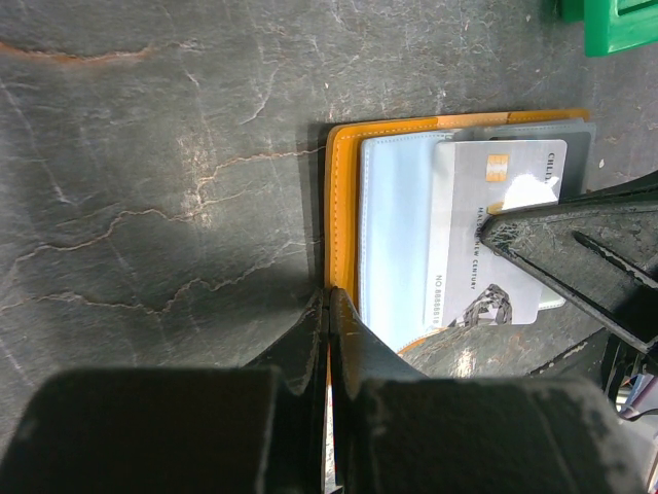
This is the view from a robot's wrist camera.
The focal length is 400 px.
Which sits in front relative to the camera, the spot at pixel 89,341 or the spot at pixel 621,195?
spot at pixel 89,341
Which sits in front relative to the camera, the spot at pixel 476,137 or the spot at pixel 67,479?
spot at pixel 67,479
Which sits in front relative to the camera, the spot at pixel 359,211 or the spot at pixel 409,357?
spot at pixel 359,211
